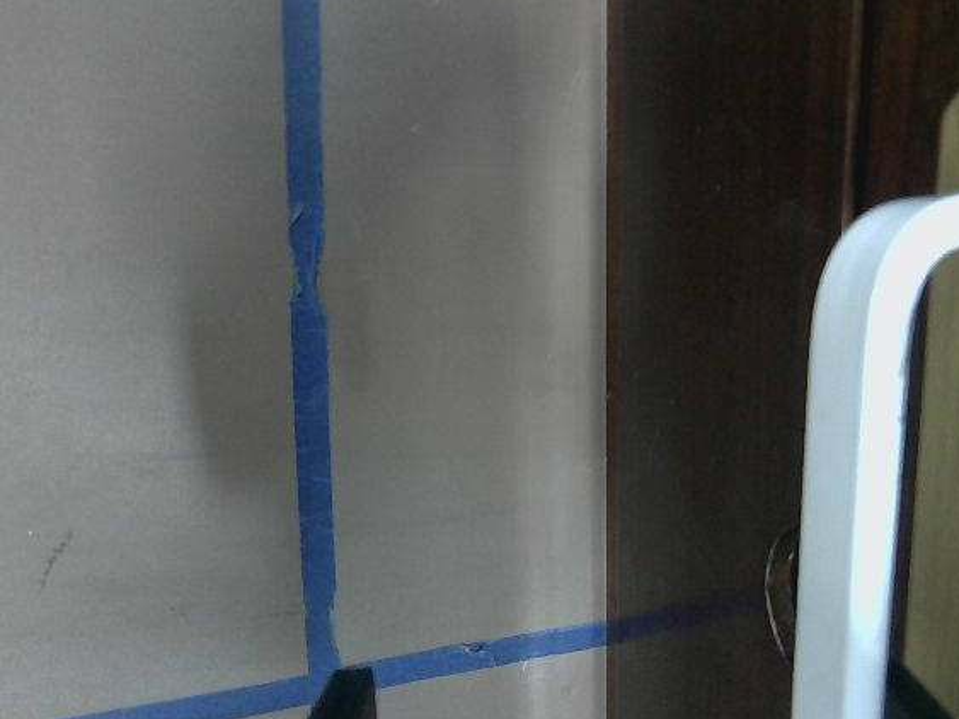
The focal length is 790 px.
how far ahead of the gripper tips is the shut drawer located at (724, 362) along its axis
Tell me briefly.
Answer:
Around 4.5 cm to go.
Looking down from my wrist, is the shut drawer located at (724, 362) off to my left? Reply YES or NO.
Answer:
NO
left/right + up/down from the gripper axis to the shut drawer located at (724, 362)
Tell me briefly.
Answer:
You'd move 3.2 cm to the right and 6.2 cm up.
